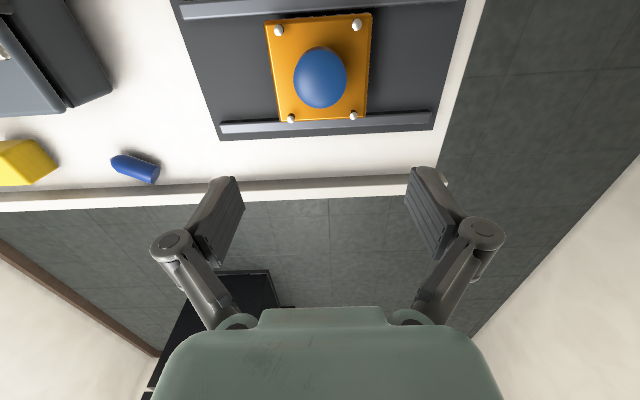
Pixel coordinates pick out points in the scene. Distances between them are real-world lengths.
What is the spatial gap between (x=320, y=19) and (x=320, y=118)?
8.5 cm

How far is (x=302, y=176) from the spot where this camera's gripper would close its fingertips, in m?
0.21

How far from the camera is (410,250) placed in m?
1.88

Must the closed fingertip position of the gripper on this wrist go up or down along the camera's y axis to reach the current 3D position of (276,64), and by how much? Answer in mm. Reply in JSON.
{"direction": "up", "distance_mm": 121}

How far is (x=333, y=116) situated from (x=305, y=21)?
8.6cm

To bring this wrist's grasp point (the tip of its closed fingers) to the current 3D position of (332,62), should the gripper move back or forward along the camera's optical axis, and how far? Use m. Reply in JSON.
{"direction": "forward", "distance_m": 0.061}

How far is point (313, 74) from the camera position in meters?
0.20

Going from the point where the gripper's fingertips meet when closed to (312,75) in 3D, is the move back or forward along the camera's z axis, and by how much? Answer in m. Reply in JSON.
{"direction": "forward", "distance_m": 0.066}

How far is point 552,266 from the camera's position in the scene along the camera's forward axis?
187.9cm

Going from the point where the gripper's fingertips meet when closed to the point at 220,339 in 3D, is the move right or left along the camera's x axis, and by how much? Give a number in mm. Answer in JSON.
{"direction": "left", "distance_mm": 24}

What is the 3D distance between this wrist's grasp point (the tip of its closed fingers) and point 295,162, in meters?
0.20

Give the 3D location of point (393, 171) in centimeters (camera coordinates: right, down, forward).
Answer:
(10.5, -4.1, 33.3)

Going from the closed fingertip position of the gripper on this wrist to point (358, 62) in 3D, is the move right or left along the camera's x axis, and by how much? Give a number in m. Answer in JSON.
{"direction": "right", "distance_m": 0.034}

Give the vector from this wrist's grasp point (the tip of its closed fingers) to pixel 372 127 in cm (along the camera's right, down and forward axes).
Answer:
(6.3, -8.2, 15.1)

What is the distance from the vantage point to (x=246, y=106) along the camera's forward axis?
0.27 meters

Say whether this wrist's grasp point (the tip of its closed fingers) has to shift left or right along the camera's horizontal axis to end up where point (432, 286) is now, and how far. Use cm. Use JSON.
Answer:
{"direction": "right", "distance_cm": 3.4}

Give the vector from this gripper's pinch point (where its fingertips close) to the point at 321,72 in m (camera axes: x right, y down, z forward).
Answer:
(0.000, -0.103, 0.065)

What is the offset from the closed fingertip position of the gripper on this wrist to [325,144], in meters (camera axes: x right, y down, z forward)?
(0.006, -0.066, 0.170)

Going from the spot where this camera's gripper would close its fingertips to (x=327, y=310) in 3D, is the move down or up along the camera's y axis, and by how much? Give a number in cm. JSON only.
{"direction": "down", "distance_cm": 3.6}

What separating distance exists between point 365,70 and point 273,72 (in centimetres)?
8.8
